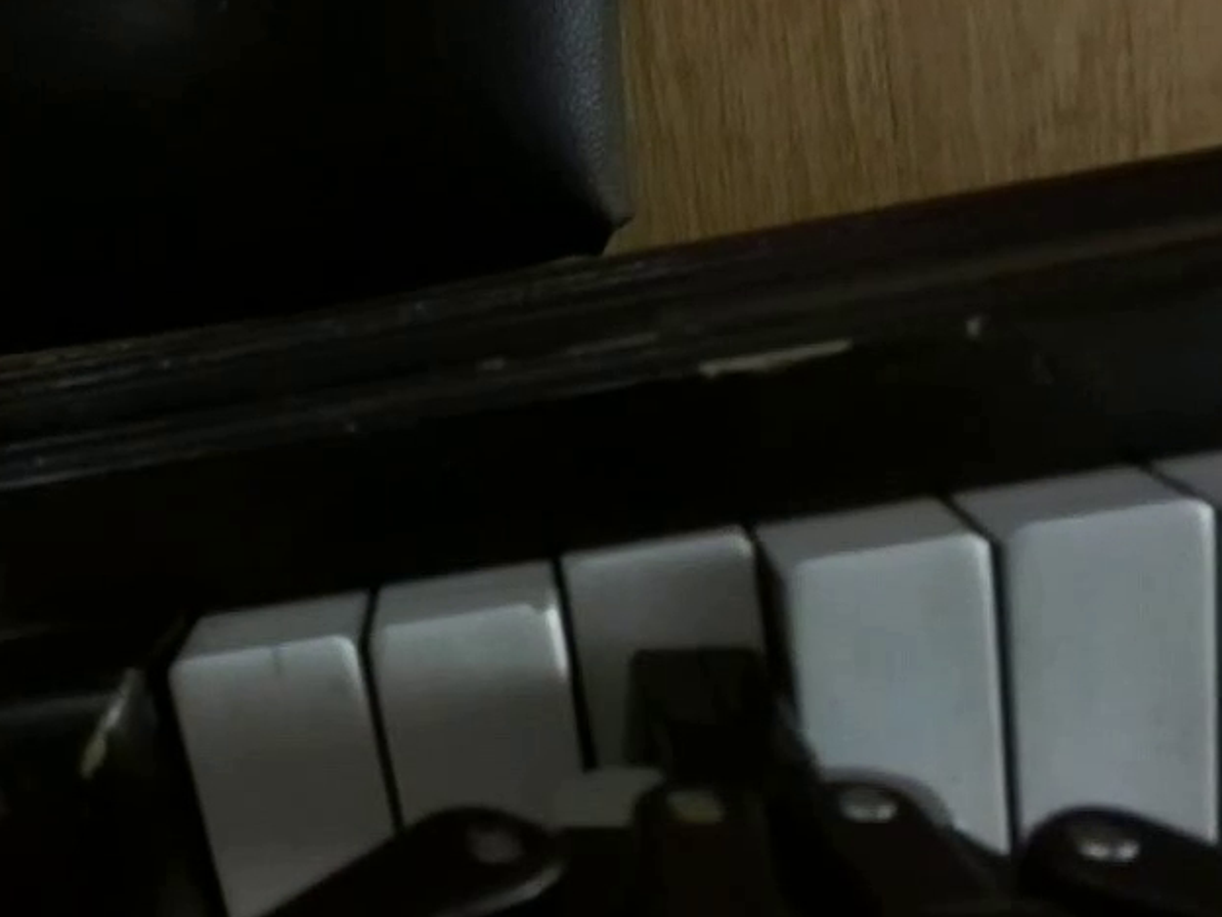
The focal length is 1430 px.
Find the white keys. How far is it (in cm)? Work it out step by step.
Position in the image: (1123, 671)
Edge pixels: (1008, 656), (1217, 653)
Size in the image = √((1217 - 1008)² + (656 - 653)²) = 209 px
Actual size ≈ 2.3 cm
Distance = focal length × actual size / size in the image = 1430 × 2.3 / 209 = 15.7 cm
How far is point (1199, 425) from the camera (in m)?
0.17
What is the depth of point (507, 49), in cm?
39.9
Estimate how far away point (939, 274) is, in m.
0.17
